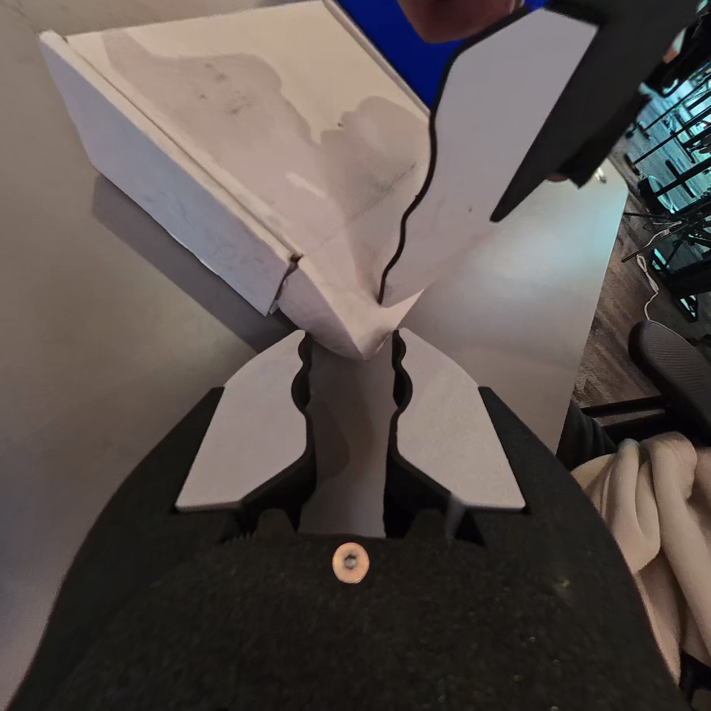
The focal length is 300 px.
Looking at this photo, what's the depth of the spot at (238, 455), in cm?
7 cm.

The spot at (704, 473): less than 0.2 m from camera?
No.

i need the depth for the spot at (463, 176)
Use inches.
3 in.

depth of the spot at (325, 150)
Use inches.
5 in.

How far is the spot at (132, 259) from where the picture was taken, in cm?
14 cm.

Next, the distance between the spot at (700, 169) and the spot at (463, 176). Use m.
4.04 m.

